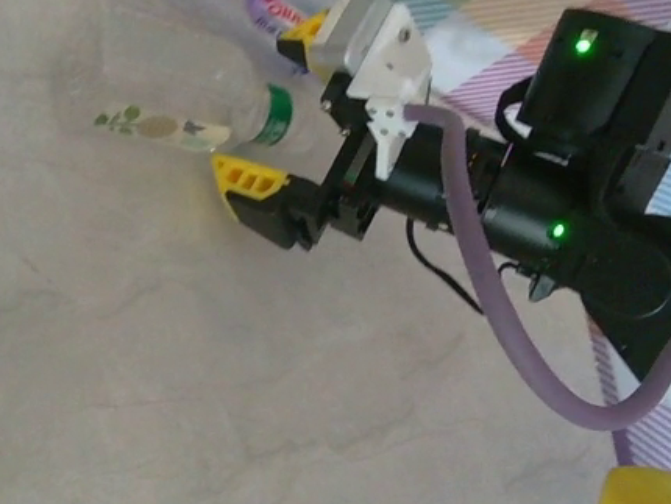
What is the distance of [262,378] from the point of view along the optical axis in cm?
36.3

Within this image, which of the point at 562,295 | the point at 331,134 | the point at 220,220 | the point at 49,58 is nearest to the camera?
the point at 49,58

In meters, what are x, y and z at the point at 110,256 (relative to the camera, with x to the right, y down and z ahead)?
(-0.120, 0.003, 0.318)

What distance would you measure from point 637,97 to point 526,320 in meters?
0.346

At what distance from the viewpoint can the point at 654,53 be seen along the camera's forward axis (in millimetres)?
287

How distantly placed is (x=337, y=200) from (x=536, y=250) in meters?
0.103

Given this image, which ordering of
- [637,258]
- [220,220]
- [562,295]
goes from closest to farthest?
[637,258] < [220,220] < [562,295]

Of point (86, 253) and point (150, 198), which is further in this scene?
point (150, 198)

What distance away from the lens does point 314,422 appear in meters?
0.380

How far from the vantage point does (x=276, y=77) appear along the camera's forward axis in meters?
0.462

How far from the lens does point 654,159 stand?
0.991 ft

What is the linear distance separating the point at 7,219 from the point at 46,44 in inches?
4.37

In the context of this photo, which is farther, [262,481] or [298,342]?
[298,342]

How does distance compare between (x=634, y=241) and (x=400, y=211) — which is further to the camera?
(x=400, y=211)

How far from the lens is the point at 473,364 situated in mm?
520

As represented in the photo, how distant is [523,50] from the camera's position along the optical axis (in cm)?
59.3

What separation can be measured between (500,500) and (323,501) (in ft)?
0.614

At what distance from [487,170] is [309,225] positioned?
9.5 centimetres

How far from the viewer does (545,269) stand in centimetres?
31.1

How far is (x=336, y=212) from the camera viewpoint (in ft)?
1.098

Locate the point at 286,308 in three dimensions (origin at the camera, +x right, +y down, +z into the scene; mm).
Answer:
(-32, 36, 395)

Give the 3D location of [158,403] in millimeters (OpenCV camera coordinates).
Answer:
(-92, 79, 311)

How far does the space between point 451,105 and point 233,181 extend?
37.8 centimetres
